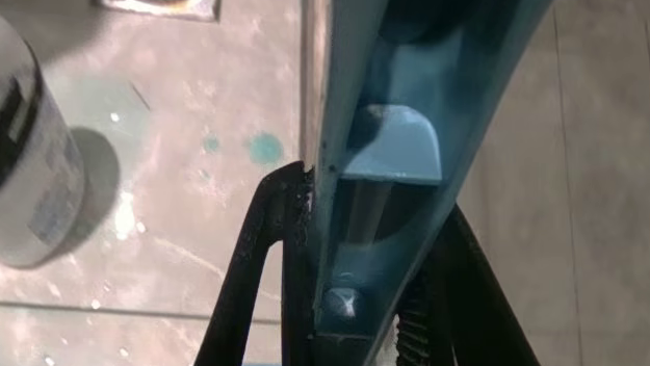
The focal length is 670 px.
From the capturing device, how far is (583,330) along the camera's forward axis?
19.29 inches

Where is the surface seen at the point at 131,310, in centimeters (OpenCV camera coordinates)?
(-12.8, 8.4, 43.8)

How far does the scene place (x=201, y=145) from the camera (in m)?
0.485

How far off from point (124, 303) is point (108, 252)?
1.44 inches

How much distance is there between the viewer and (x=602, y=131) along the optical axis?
0.551 meters

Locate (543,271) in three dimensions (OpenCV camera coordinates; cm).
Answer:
(15.9, 6.5, 50.0)

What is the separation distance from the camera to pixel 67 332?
16.75 inches

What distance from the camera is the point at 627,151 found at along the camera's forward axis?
0.550 metres

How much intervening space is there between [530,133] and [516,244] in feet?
0.303

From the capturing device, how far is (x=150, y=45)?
50.3 cm

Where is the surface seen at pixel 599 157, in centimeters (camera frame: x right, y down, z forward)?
(21.4, -2.0, 54.2)

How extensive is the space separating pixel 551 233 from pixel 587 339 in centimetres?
8.0

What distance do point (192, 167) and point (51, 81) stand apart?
0.119 metres

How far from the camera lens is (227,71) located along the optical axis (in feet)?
1.664

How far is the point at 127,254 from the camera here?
17.70 inches

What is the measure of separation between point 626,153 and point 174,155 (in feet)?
1.156

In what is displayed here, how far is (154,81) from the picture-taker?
494 millimetres

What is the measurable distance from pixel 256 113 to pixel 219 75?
0.040m
